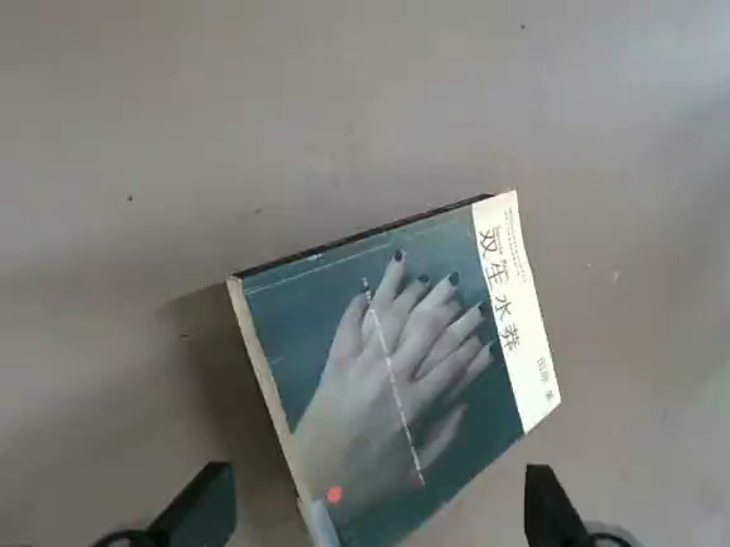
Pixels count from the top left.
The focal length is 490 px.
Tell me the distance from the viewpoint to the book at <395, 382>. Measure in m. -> About 0.267 m.
